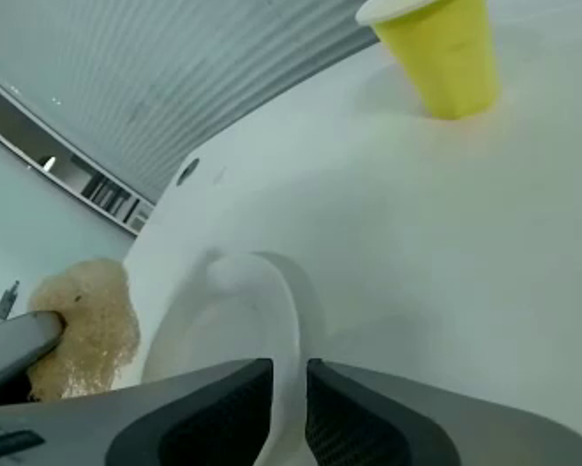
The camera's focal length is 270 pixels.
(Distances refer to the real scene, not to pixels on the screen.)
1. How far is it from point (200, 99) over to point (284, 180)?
419 millimeters.
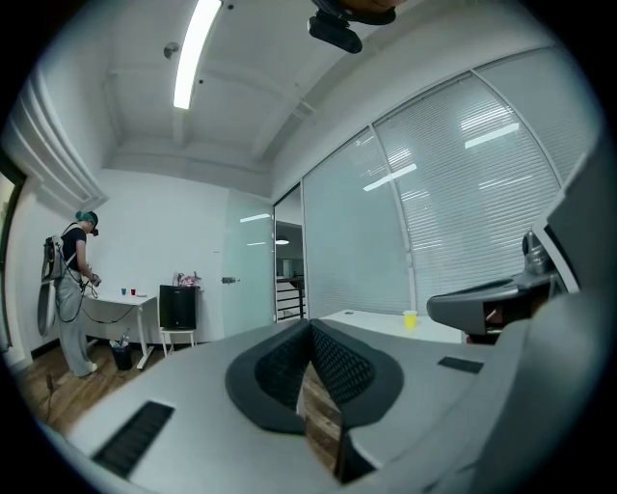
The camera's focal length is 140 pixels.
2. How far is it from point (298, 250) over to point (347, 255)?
1600 millimeters.
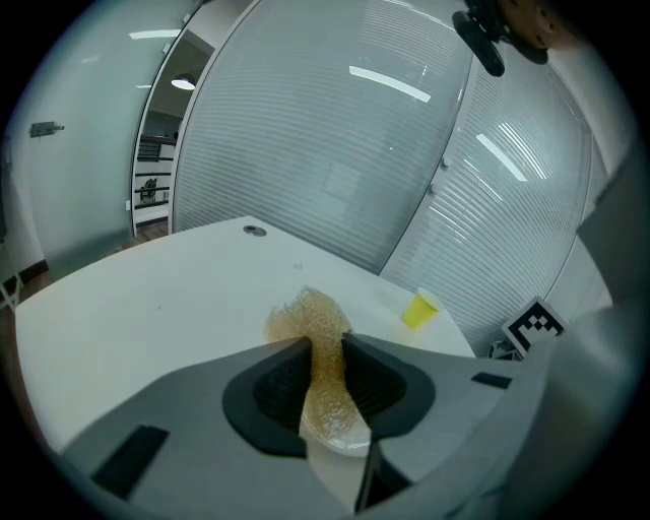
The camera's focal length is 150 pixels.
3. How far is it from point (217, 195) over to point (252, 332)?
644 millimeters.
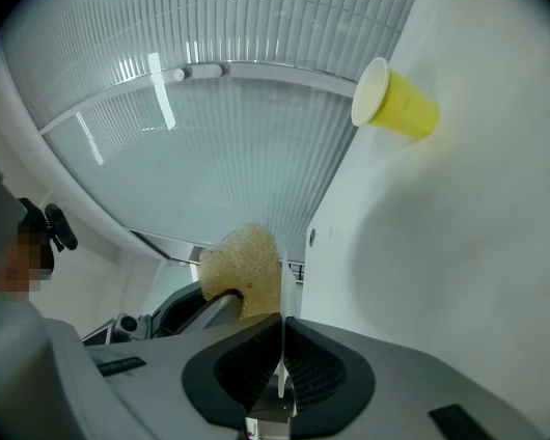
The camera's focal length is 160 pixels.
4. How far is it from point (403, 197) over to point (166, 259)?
2590 millimeters.
